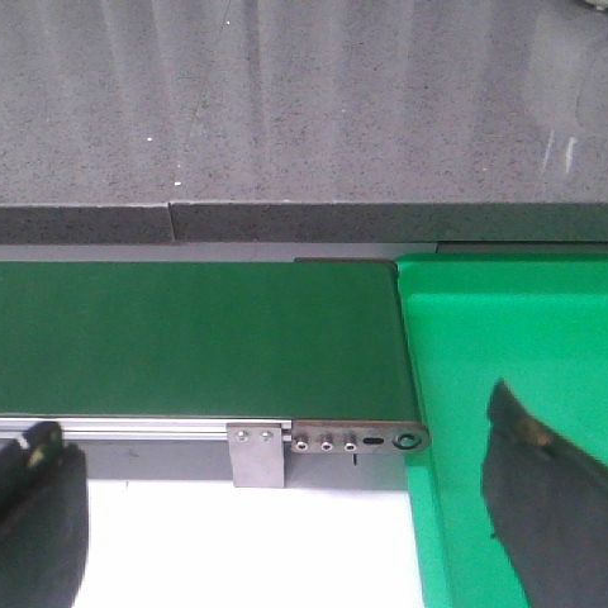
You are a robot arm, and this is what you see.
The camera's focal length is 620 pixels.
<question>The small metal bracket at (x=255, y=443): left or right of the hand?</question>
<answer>left</answer>
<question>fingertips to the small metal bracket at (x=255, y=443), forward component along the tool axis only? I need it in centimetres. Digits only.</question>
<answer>22.7</answer>
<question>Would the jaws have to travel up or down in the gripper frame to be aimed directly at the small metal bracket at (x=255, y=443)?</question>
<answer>down</answer>
